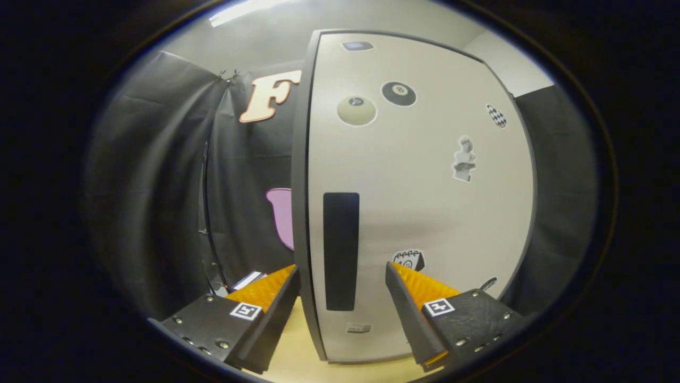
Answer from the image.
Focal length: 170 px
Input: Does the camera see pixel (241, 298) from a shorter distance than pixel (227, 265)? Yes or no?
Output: Yes
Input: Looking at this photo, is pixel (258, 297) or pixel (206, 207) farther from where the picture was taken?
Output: pixel (206, 207)
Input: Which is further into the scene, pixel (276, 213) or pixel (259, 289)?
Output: pixel (276, 213)
